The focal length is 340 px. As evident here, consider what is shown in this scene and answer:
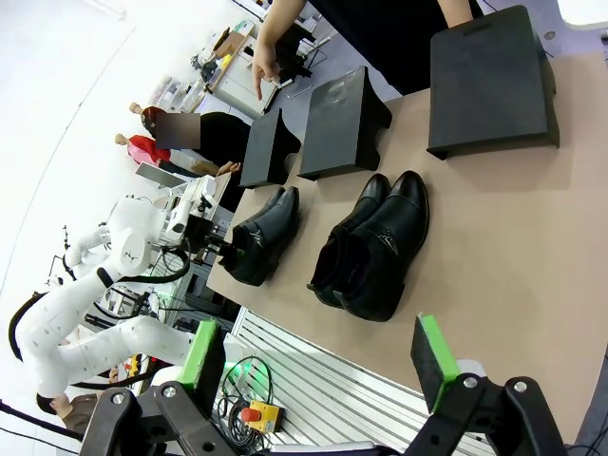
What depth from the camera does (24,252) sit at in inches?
148.60

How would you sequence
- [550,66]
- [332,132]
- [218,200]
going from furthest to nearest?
[218,200], [332,132], [550,66]

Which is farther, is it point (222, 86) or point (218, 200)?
point (222, 86)

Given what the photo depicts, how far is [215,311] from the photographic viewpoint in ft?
7.303

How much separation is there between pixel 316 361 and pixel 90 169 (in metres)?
4.815

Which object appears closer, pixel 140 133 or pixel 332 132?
pixel 332 132

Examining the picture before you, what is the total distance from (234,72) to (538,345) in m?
4.608

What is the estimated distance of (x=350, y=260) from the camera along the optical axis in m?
0.532

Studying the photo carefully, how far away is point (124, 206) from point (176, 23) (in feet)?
17.623

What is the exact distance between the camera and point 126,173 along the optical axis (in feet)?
14.948

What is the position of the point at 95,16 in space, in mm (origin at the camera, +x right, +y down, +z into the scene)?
(-3264, -3401, 3867)

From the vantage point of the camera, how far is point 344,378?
731 mm

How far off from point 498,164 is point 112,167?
5120 mm

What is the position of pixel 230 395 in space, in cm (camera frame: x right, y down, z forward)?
(-23.4, 50.6, 98.6)

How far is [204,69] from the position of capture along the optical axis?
13.766ft

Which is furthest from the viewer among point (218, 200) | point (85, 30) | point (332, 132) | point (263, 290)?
point (85, 30)

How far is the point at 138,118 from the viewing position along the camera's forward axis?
455.0 cm

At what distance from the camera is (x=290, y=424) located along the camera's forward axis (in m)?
0.788

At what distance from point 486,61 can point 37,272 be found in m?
5.471

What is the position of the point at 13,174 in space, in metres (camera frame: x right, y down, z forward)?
(-4.166, -0.866, 3.602)

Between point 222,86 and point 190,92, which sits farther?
point 190,92

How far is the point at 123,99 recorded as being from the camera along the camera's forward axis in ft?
14.411

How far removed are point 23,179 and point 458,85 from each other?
5378mm
